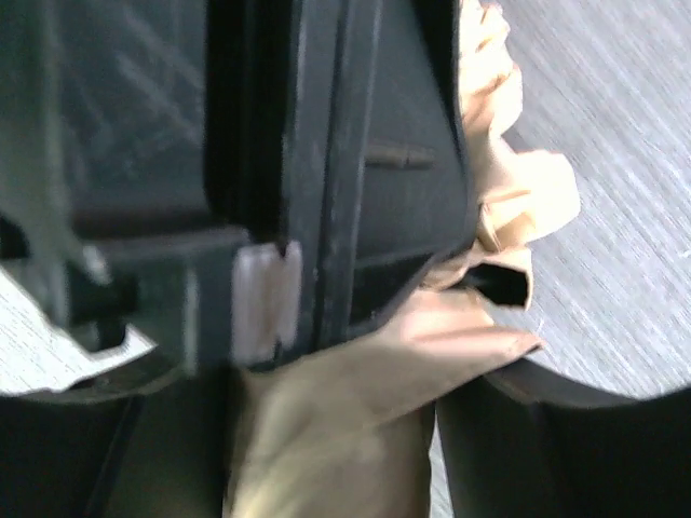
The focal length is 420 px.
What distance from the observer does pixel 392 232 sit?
0.258 ft

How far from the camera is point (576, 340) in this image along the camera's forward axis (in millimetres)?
154

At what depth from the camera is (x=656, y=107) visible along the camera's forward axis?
0.452 ft

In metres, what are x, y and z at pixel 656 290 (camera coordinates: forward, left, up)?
(0.150, -0.111, -0.012)

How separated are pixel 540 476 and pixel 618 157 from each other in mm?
120

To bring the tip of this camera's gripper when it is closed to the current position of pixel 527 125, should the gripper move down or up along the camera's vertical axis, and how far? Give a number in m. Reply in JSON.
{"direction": "up", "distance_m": 0.062}

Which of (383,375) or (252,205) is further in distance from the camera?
(383,375)

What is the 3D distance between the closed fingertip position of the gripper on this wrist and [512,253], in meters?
0.062

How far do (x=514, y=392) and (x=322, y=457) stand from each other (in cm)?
4.0

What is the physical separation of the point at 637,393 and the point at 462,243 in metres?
0.111

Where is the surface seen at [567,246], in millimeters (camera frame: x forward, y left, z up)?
(148, -77, 4)

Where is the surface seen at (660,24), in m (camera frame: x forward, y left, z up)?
(0.133, -0.099, 0.074)

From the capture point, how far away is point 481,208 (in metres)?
0.114

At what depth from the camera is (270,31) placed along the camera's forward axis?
0.036 m

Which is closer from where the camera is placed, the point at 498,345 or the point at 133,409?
the point at 133,409

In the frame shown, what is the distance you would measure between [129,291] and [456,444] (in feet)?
0.318

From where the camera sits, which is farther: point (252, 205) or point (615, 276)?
point (615, 276)

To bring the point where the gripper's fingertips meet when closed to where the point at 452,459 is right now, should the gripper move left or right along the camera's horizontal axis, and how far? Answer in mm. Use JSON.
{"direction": "right", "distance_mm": 31}

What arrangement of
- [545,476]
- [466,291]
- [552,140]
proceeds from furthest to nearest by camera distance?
[552,140] > [466,291] > [545,476]

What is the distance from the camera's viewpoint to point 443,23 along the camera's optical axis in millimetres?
71

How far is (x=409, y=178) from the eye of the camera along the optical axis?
79mm

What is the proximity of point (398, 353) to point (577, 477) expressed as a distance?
38mm

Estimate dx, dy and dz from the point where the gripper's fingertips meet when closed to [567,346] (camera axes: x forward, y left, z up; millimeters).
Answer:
(5, -84, -15)

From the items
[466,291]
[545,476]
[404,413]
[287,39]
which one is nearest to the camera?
[287,39]

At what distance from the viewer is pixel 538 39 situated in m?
0.134

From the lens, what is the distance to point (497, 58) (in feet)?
0.364

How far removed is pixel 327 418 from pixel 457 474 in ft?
0.150
